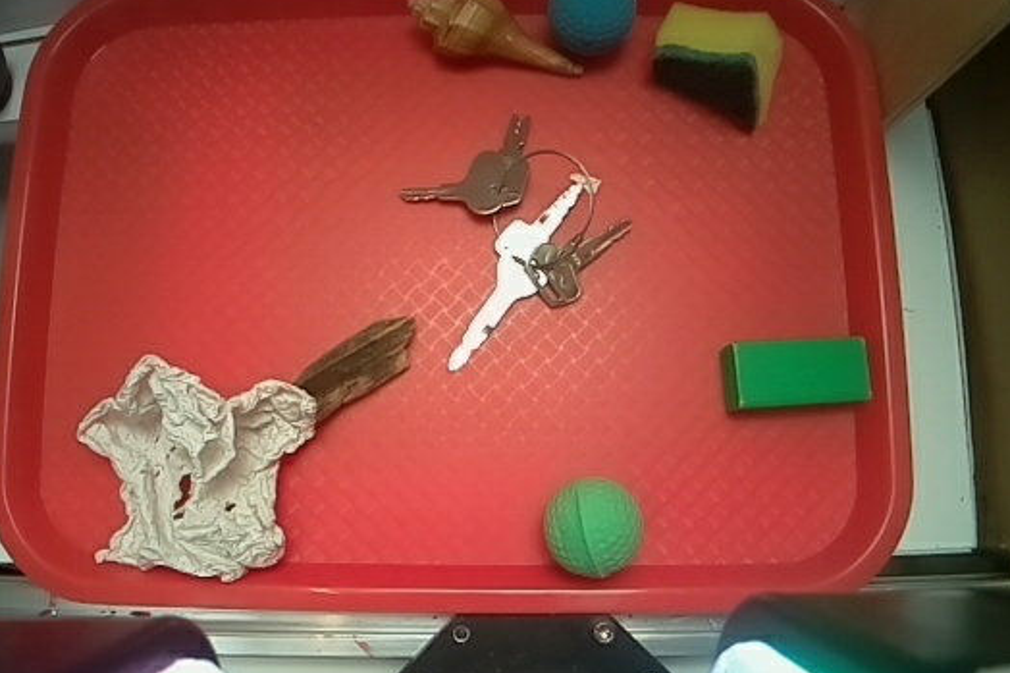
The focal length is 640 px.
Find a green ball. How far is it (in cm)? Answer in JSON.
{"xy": [596, 529], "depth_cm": 25.7}
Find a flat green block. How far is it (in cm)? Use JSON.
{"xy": [797, 371], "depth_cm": 27.5}
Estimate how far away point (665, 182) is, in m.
0.295
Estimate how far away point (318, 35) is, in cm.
30.5
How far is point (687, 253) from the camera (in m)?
0.293
